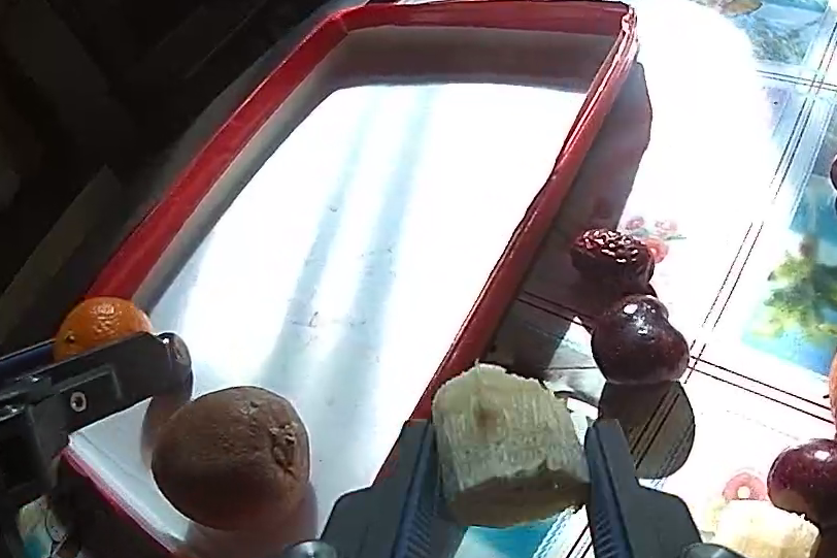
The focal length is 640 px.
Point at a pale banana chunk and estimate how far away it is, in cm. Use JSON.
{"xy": [510, 451], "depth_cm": 11.2}
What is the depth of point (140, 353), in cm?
16.5
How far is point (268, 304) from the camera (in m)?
0.263
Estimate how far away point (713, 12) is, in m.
0.305
